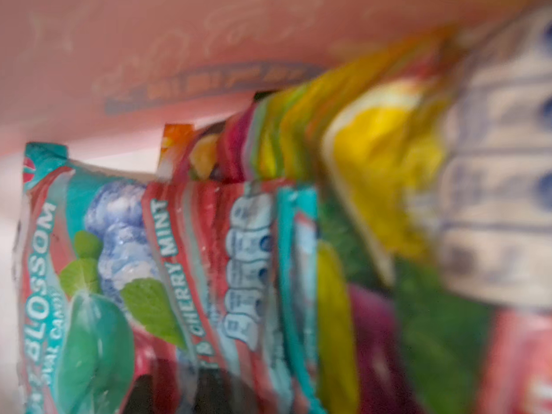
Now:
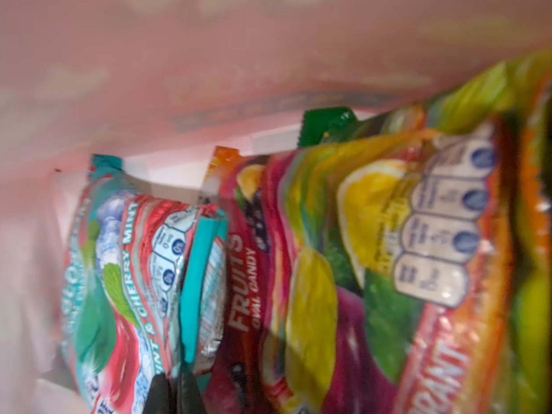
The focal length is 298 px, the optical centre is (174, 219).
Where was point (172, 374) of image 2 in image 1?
moved
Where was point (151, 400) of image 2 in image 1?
on the gripper
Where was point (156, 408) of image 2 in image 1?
on the gripper
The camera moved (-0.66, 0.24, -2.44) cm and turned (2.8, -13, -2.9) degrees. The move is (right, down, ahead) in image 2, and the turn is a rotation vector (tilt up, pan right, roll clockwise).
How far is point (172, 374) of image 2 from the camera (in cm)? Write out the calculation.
Same point in image 1: it moved, so can't triangulate
Depth ≈ 9.0 cm
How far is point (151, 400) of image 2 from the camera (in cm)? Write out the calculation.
Same point in image 1: it moves with the camera, so can't triangulate
Depth ≈ 8.0 cm
